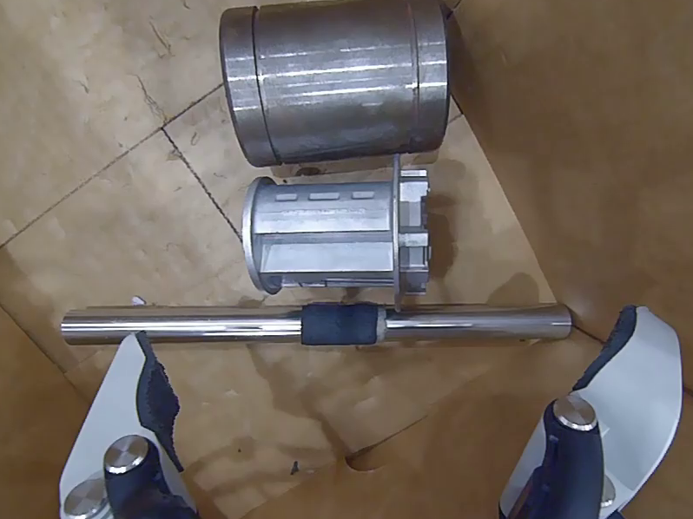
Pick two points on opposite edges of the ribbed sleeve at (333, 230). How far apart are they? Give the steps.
True span: about 6.1 cm
Edge pixels: (241, 233), (427, 228)
Span in pixels = sqrt((427 - 241)^2 + (233 - 228)^2) = 186 px
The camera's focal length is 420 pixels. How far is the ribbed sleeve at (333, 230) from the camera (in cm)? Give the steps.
Distance from the camera = focal length * true span / span in pixels = 420 * 6.1 / 186 = 13.8 cm
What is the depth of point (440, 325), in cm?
18.3
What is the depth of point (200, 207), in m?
0.18
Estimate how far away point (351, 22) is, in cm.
12.5
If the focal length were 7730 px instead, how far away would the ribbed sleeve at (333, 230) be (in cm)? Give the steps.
Distance from the camera = focal length * true span / span in pixels = 7730 * 6.1 / 186 = 253.5 cm
